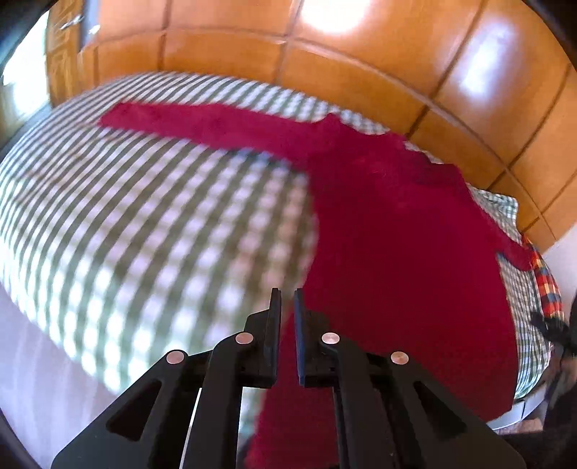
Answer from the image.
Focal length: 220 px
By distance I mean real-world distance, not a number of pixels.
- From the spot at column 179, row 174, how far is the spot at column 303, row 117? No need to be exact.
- 28 centimeters
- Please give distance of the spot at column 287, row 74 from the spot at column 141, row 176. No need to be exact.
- 49 centimeters
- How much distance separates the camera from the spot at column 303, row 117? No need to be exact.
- 38 centimeters
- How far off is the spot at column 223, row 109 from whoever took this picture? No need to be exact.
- 30 centimeters
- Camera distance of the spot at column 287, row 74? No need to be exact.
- 47 centimeters
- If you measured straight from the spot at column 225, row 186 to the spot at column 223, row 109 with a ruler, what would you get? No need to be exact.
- 17 centimeters
